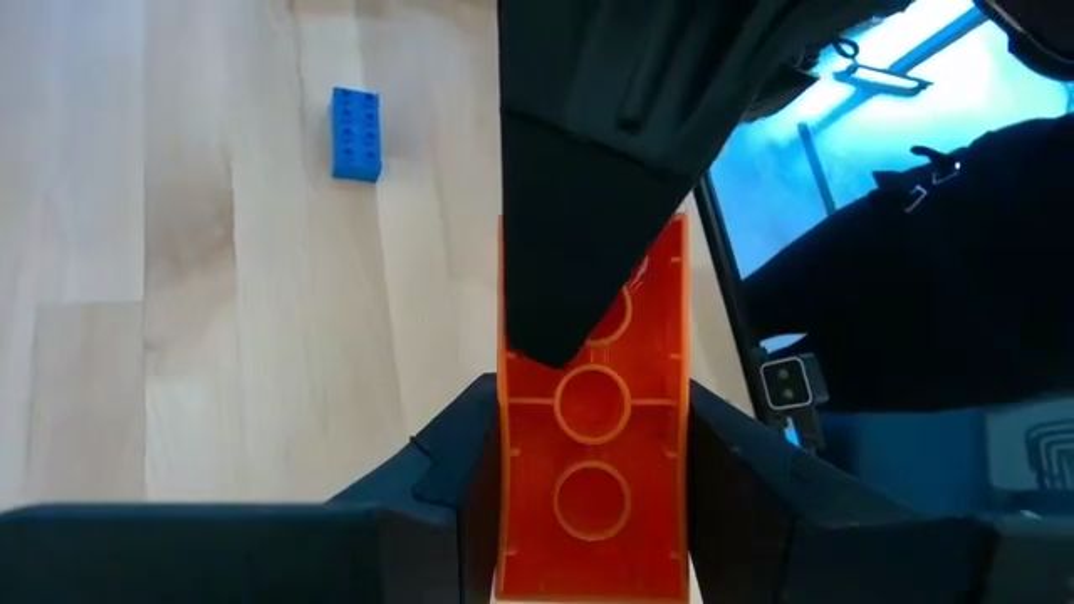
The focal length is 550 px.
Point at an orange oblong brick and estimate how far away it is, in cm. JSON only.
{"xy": [594, 413], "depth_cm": 9.2}
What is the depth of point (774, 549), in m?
0.063
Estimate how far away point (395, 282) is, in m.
0.388
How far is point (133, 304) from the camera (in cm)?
31.0
